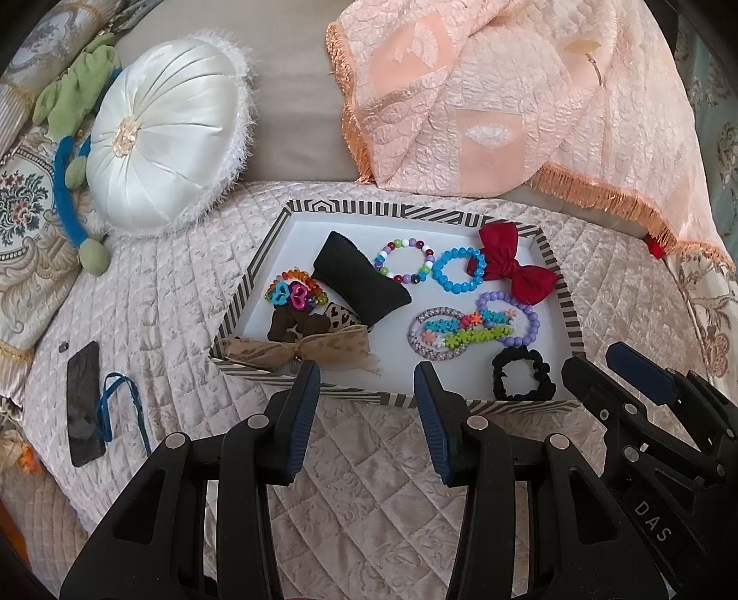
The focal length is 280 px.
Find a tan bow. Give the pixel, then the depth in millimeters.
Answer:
[295, 350], 220 millimeters

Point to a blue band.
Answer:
(106, 420)

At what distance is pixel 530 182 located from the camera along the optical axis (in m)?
0.37

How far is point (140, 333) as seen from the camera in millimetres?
255

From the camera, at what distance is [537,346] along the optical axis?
9.59 inches

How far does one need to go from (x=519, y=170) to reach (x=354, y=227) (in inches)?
10.46

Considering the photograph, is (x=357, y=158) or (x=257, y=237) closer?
(x=257, y=237)

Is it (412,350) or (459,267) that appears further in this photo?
(459,267)

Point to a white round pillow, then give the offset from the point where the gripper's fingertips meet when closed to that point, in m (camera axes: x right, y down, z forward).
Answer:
(170, 134), offset (-0.281, -0.277, 0.154)

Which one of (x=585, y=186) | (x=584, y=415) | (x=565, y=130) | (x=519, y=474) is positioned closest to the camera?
(x=519, y=474)

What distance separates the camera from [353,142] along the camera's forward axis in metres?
0.38

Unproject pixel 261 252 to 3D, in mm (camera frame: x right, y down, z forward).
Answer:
(-111, -54, 289)

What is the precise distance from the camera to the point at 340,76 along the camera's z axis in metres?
0.34

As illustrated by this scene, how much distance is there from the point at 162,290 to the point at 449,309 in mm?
351

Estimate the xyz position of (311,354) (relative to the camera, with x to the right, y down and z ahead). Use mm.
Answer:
(-43, 41, 221)

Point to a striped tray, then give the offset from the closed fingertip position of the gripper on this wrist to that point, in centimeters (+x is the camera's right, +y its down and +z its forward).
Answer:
[258,265], offset (-11.3, -7.4, 15.6)

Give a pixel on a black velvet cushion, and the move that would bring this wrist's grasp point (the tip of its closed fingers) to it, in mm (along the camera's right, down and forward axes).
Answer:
(360, 281), offset (-4, -53, 124)

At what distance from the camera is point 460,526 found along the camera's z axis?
0.15m

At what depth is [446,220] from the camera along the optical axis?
1.082ft

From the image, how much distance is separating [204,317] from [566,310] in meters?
0.39

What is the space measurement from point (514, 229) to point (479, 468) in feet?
0.98

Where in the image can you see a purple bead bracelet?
(526, 318)

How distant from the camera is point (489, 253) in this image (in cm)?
29.9
